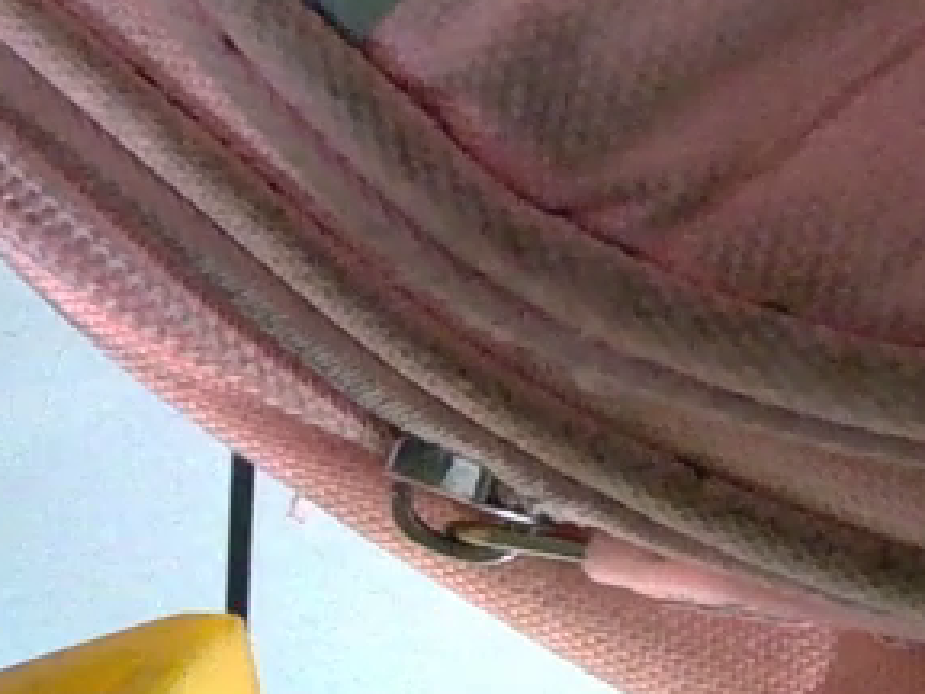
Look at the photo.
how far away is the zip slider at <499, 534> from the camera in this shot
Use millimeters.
About 95 millimeters from the camera.
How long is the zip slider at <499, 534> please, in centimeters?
Maybe 1.4 centimeters.
